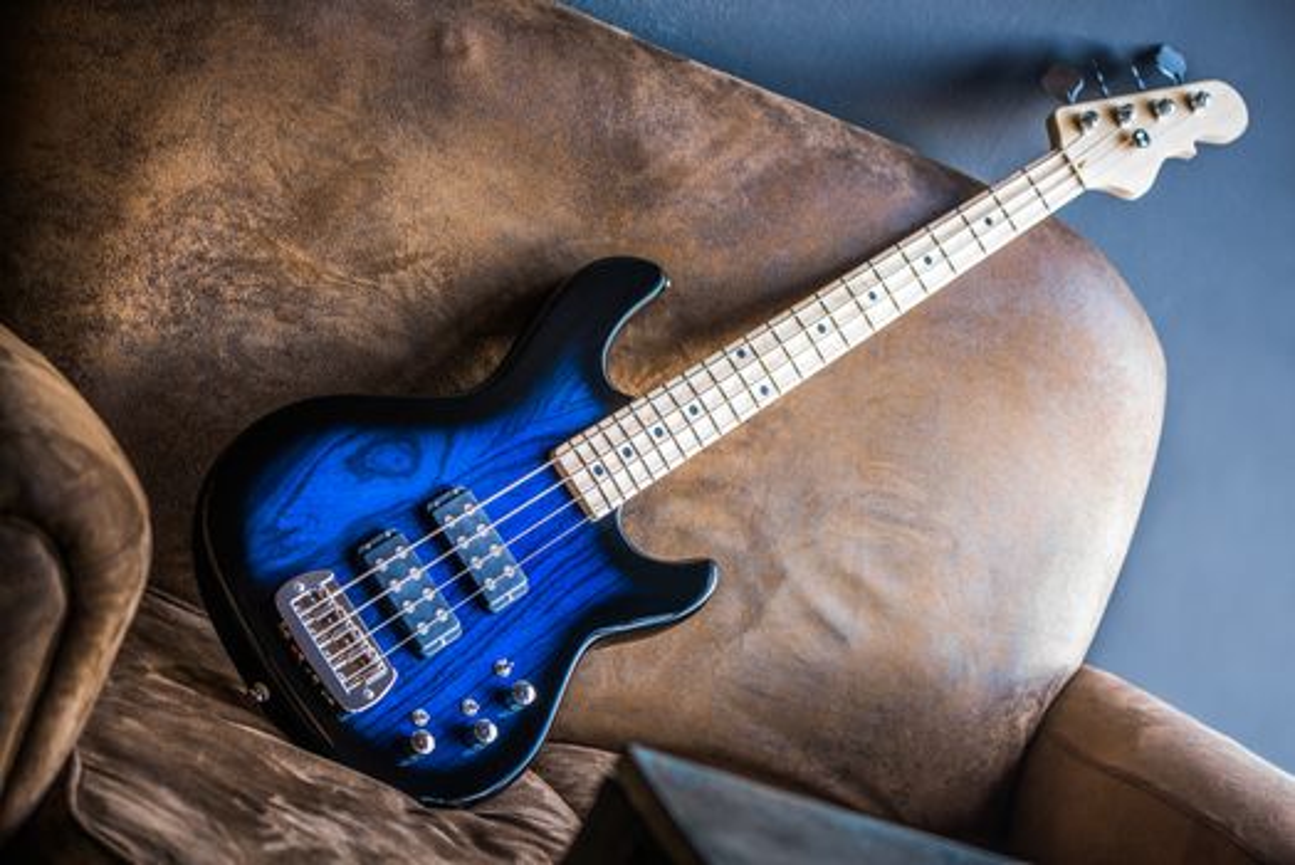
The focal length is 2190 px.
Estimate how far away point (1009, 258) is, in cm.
223.1
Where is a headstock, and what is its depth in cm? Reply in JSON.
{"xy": [1138, 122], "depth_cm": 224.0}
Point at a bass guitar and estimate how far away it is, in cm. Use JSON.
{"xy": [537, 475], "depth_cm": 191.2}
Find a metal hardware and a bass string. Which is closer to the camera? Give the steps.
Metal hardware: at (334, 641), depth ≈ 178.5 cm
Bass string: at (792, 359), depth ≈ 206.4 cm
Compare the depths: 178.5 < 206.4
Closer: metal hardware
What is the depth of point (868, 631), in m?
2.19
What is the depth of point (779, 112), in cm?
214.5
